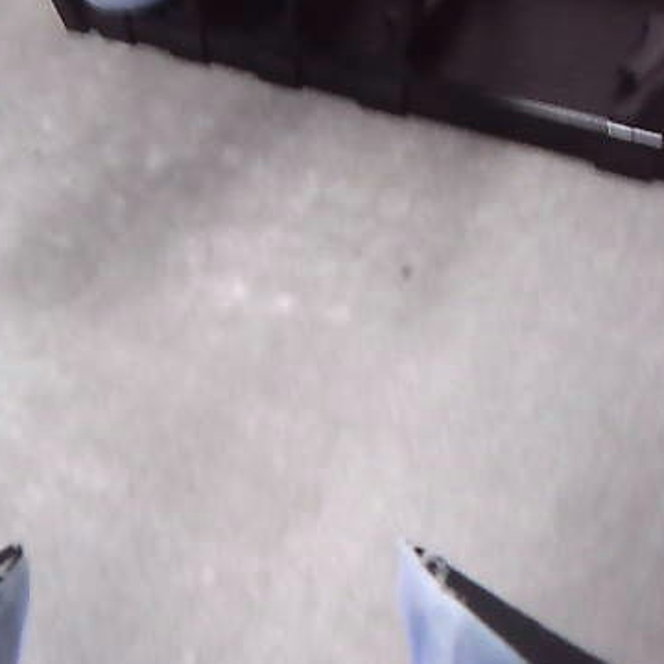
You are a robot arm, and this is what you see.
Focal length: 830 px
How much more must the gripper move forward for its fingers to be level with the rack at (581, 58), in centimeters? For the fingertips to be even with the rack at (581, 58), the arm must advance 29.9cm.
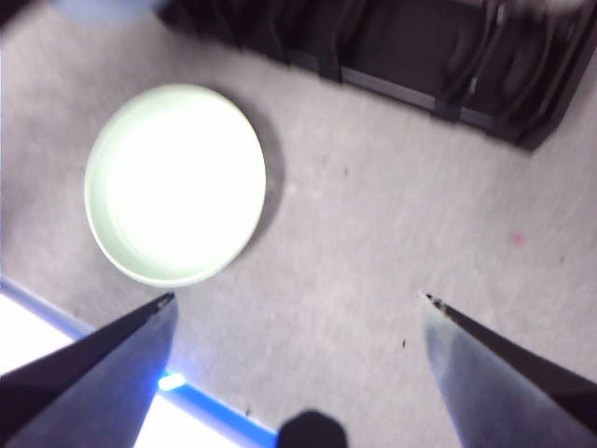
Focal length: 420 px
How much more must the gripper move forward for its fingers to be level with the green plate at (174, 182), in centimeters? For the fingertips to be even with the green plate at (174, 182), the arm must advance 31.7cm.
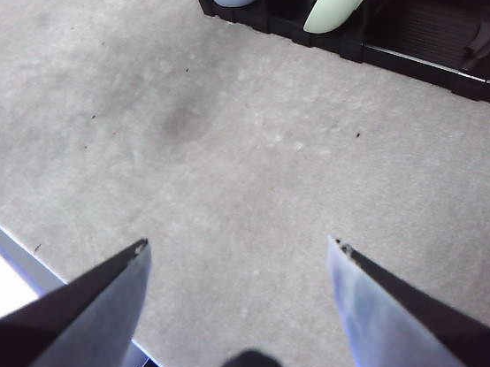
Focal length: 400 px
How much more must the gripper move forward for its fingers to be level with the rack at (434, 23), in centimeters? For the fingertips to be even with the rack at (434, 23), the arm must advance 31.1cm.
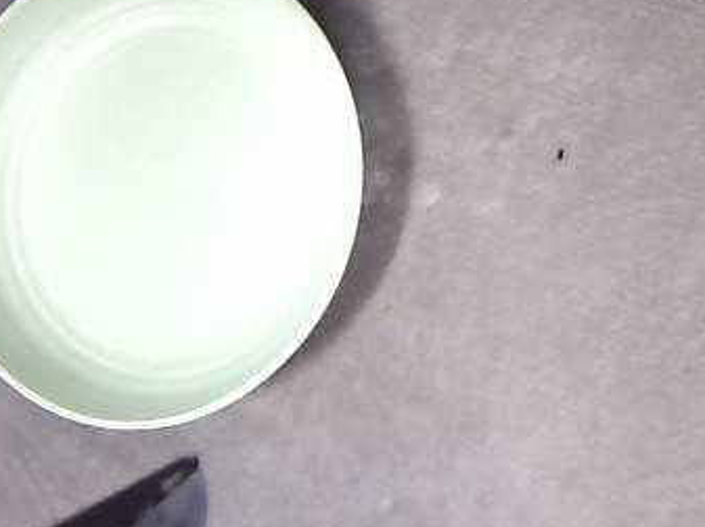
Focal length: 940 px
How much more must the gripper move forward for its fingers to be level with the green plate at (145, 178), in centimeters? For the fingertips to be even with the green plate at (145, 178), the arm must advance 29.2cm.
